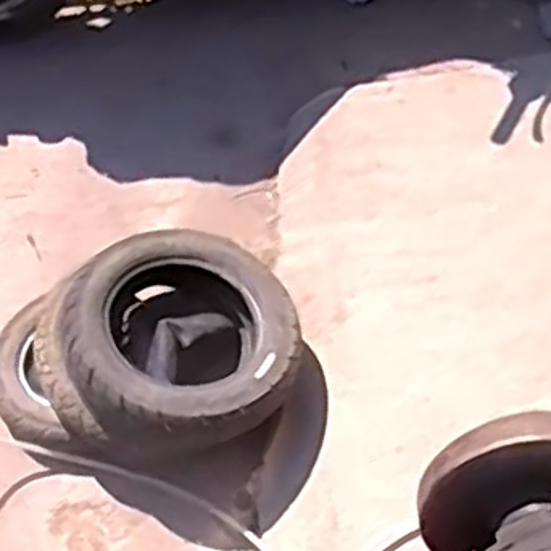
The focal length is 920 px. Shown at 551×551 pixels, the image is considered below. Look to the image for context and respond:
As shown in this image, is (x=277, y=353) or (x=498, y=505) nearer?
(x=498, y=505)

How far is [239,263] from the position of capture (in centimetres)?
155.3

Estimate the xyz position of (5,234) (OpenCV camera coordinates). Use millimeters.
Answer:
(-545, -83, 1820)

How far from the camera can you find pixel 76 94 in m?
1.958

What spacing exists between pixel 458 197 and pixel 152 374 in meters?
0.640

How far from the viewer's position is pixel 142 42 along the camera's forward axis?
2075 millimetres

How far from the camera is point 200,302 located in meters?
1.585

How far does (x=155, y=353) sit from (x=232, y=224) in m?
0.419

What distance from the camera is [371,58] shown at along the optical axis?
2072 millimetres

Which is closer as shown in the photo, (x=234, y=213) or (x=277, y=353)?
(x=277, y=353)

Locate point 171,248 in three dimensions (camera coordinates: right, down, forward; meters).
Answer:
(-0.177, -0.044, 1.550)

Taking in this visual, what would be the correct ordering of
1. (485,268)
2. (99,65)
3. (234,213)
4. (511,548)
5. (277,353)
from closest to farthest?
(511,548) → (277,353) → (485,268) → (234,213) → (99,65)

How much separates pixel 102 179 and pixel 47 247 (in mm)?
188

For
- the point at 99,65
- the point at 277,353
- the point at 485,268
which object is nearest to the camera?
the point at 277,353

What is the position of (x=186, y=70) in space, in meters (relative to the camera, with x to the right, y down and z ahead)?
(-0.197, -0.443, 2.017)

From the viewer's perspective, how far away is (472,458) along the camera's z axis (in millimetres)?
459

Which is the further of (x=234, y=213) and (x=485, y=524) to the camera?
(x=234, y=213)

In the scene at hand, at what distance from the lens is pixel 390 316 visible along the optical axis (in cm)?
162.3

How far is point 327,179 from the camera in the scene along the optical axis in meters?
1.790

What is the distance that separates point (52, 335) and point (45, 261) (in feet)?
1.067

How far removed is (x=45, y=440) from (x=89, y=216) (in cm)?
50.8

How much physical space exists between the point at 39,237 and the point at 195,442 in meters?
0.585

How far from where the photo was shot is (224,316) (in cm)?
157.4
